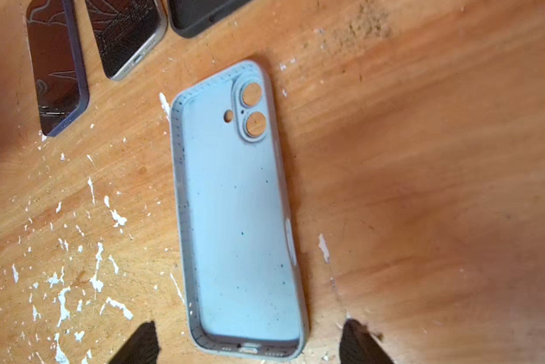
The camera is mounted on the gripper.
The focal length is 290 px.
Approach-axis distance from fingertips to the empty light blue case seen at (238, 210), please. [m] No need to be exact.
Approximately 0.08 m.
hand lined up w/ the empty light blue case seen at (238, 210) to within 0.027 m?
Yes
